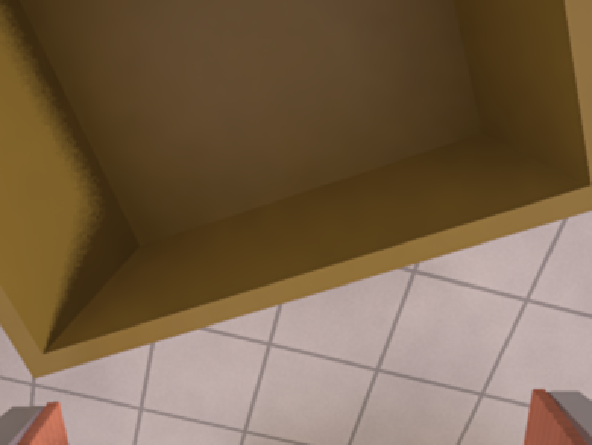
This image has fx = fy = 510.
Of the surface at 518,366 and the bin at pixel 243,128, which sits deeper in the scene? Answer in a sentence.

The surface at 518,366 is the more distant one.

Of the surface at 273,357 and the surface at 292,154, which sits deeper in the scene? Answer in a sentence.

The surface at 273,357 is the more distant one.

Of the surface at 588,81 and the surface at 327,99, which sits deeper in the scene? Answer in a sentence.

The surface at 327,99 is the more distant one.

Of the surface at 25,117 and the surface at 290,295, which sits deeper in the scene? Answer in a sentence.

The surface at 25,117 is the more distant one.

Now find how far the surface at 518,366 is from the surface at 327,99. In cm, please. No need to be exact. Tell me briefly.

Somewhere around 11 cm.

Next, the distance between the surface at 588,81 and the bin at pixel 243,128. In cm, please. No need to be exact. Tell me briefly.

Looks like 9 cm.

